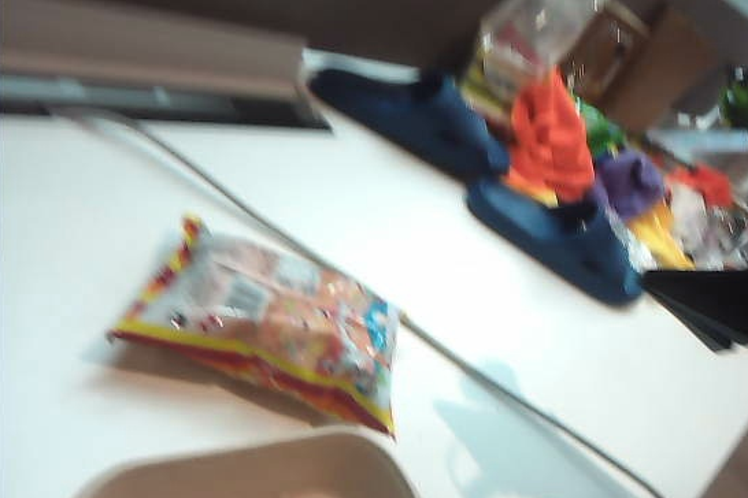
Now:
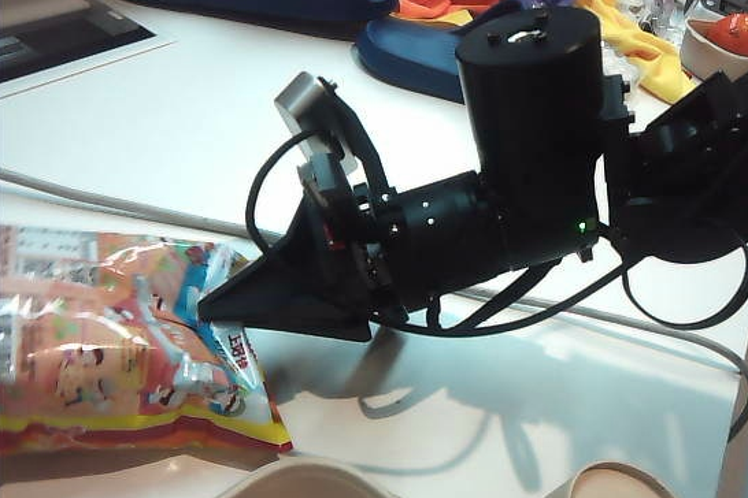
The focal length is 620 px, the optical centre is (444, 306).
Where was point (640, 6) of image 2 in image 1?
[689, 238]
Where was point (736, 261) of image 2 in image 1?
[701, 453]
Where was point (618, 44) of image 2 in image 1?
[661, 259]
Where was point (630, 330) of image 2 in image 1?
[601, 465]
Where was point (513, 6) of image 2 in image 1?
[590, 205]
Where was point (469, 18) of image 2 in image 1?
[556, 202]
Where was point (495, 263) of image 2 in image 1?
moved
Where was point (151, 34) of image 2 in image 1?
[328, 128]
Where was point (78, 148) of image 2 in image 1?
[266, 188]
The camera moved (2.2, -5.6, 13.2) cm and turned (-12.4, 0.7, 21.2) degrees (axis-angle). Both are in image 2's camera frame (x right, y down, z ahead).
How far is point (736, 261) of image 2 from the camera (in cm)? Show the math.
Same point in image 1: (701, 453)
Lens distortion: small
Corrected for the turn = (701, 453) rotated by (12.4, -0.7, -21.2) degrees = (700, 220)
Shift in y = 220 - 261 = -41 px
Pixels from centre = 220 - 306 = -86 px
Depth = (focal length × move down - pixels from centre × move ahead) / shift = (620 × (-5.6) - (-86) × 13.2) / (-41) = (-3472 - (-1135.2)) / (-41) = -2336.8 / (-41) = 57.0 cm
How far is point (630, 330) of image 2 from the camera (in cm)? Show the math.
Same point in image 1: (601, 465)
Lens distortion: small
Corrected for the turn = (601, 465) rotated by (12.4, -0.7, -21.2) degrees = (611, 266)
Shift in y = 266 - 330 = -64 px
Pixels from centre = 266 - 306 = -40 px
Depth = (focal length × move down - pixels from centre × move ahead) / shift = (620 × (-5.6) - (-40) × 13.2) / (-64) = (-3472 - (-528)) / (-64) = -2944 / (-64) = 46.0 cm
